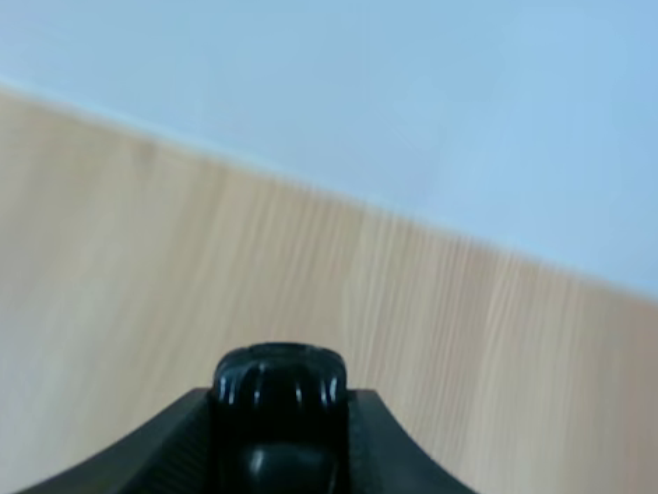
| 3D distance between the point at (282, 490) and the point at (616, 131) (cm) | 19.0 |
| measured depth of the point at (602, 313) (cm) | 31.5 |
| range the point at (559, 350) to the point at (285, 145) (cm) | 19.1 |
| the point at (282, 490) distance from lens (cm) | 9.9 |
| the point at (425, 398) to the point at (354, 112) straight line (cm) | 15.1 |
